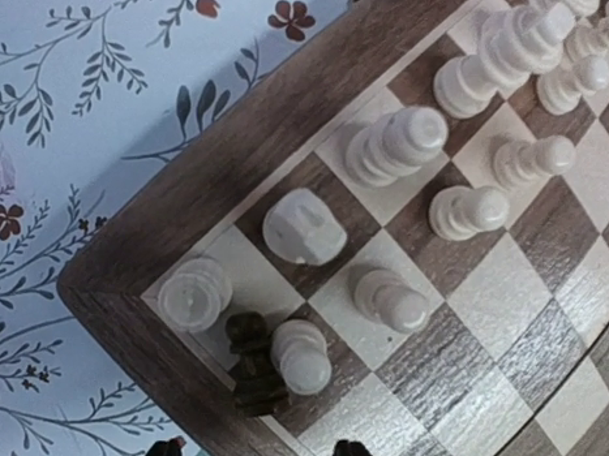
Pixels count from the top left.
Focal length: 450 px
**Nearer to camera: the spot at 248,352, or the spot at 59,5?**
The spot at 248,352.

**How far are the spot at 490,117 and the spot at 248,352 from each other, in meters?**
0.103 metres.

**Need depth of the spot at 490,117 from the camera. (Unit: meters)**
0.133 metres.

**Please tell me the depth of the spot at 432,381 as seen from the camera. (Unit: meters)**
0.129 metres.

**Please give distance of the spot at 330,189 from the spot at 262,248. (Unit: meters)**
0.025 metres.

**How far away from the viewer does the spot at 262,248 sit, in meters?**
0.123 metres.

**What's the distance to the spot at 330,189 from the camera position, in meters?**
0.126 metres.

